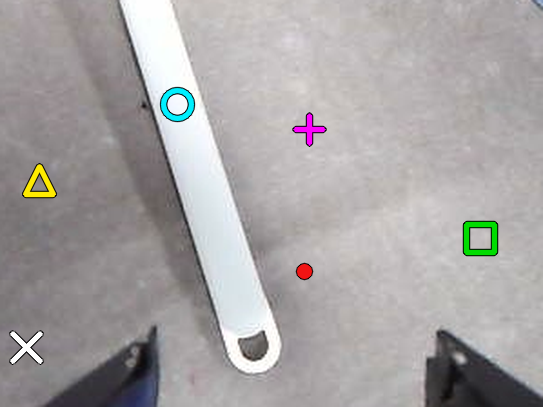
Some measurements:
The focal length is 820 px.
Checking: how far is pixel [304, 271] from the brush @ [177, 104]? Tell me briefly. About 79 mm.
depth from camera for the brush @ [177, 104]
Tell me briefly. About 309 mm from the camera.
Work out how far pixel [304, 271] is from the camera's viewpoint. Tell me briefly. 314 mm.
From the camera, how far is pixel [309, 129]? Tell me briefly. Roughly 336 mm.
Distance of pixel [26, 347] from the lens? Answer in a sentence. I'd say 287 mm.
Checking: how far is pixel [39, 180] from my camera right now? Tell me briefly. 310 mm.
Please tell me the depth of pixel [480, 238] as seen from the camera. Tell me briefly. Depth: 331 mm.
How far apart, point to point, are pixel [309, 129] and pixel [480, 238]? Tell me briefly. approx 82 mm
